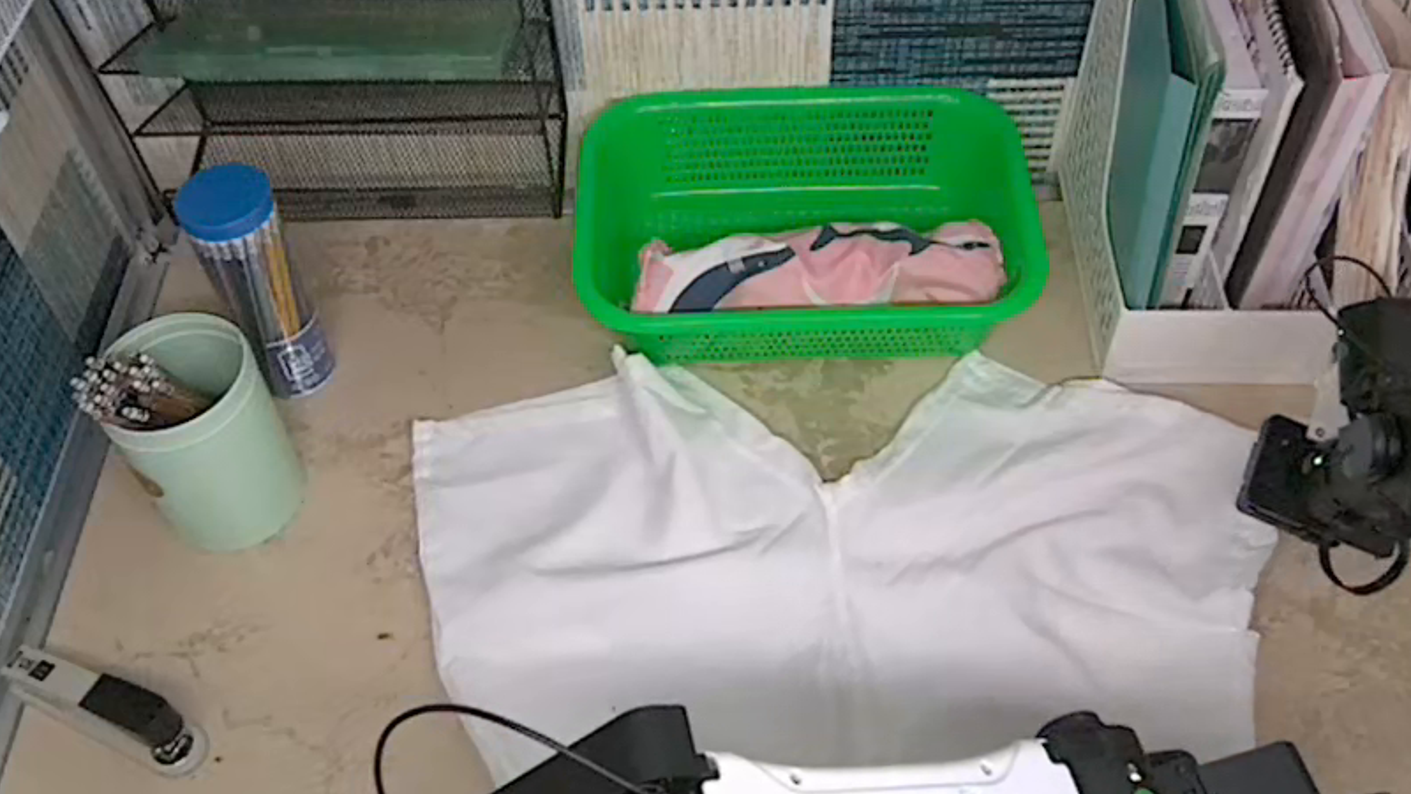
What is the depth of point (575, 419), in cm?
107.4
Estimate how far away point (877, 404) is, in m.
1.090
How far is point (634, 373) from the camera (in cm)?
103.8
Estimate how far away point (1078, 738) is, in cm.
61.6
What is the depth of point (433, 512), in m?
1.020
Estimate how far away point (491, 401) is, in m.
1.096
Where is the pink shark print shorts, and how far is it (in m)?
(849, 262), 1.068 m
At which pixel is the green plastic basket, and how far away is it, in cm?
(838, 221), 110.1 cm
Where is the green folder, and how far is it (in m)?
(1164, 108), 0.884 m
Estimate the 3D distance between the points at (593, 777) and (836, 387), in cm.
66.2
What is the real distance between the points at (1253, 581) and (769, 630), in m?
0.339
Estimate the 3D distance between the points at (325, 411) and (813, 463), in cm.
40.4
